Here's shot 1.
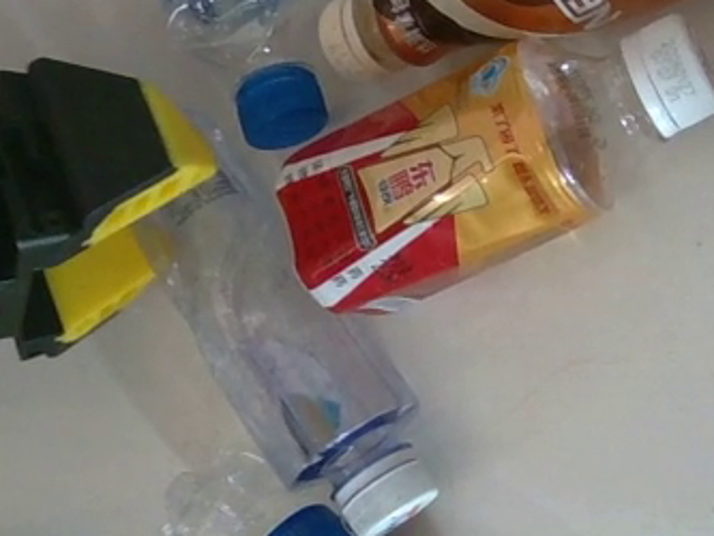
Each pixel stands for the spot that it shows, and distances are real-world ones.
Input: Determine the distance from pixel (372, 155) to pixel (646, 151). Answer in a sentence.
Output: Pixel (646, 151) lies at a distance from pixel (372, 155) of about 88 mm.
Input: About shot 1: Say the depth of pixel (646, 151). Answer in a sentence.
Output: From where the picture was taken, pixel (646, 151) is about 272 mm away.
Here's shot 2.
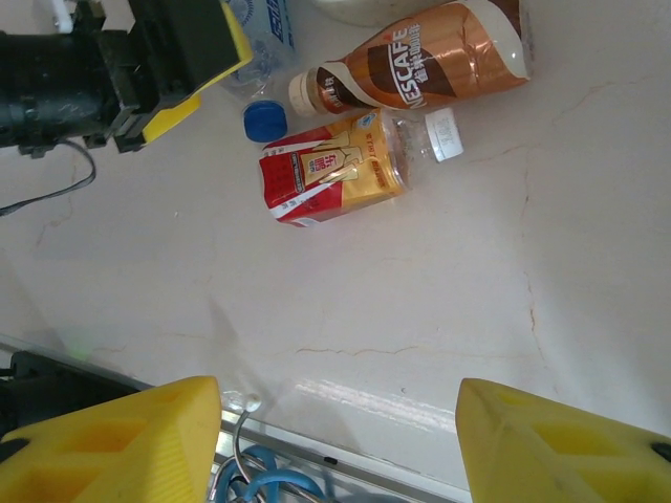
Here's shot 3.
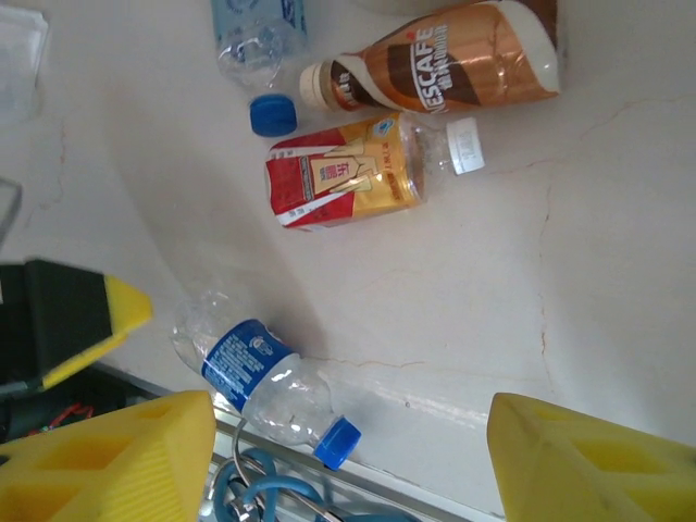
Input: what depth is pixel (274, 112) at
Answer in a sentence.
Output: In this image, the depth of pixel (274, 112) is roughly 291 mm.
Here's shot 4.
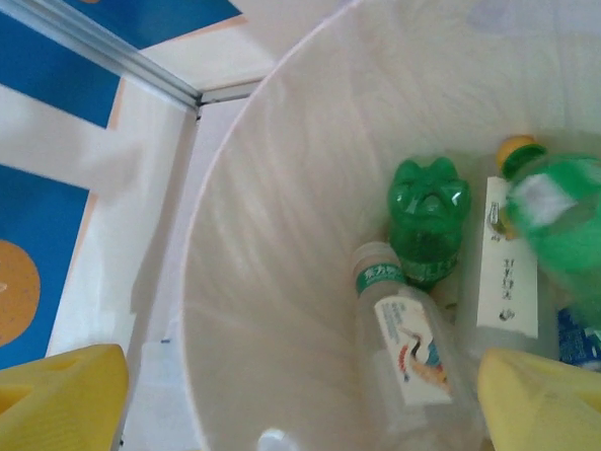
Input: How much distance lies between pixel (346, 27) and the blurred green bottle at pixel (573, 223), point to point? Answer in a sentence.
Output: Taking depth into account, pixel (346, 27) and the blurred green bottle at pixel (573, 223) are 158 mm apart.
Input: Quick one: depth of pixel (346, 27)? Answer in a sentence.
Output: From the lens, pixel (346, 27) is about 198 mm away.
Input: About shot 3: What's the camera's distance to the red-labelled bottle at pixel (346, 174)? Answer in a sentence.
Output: The distance between the lens and the red-labelled bottle at pixel (346, 174) is 249 mm.
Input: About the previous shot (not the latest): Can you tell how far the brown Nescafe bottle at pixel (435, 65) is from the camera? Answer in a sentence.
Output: The brown Nescafe bottle at pixel (435, 65) is at a depth of 230 mm.
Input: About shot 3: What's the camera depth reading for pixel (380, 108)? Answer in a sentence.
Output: From the lens, pixel (380, 108) is about 284 mm away.
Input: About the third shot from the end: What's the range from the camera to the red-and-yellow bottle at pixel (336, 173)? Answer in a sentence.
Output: The red-and-yellow bottle at pixel (336, 173) sits 257 mm from the camera.
